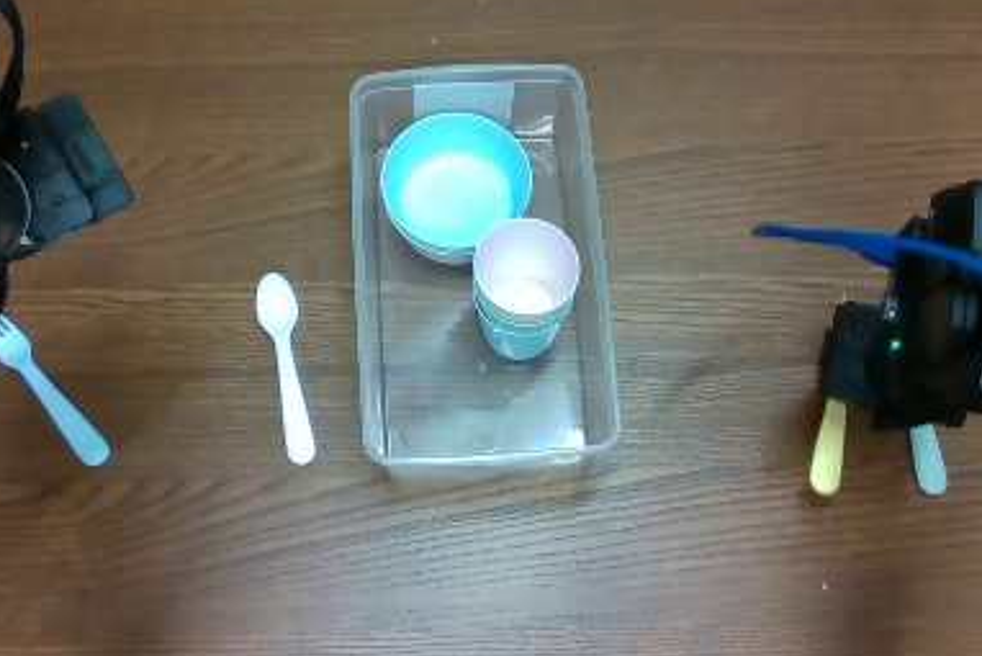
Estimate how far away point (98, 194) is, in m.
0.631
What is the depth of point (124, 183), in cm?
63.3
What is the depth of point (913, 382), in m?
0.748
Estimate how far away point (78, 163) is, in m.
0.627
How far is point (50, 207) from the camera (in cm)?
60.7
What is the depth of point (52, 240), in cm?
60.9
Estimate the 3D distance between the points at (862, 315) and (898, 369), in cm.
6.0
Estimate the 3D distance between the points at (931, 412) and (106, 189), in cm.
55.7
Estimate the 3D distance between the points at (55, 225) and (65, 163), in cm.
3.2
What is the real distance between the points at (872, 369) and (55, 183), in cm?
53.1
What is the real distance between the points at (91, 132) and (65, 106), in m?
0.020
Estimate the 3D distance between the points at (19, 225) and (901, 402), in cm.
56.7
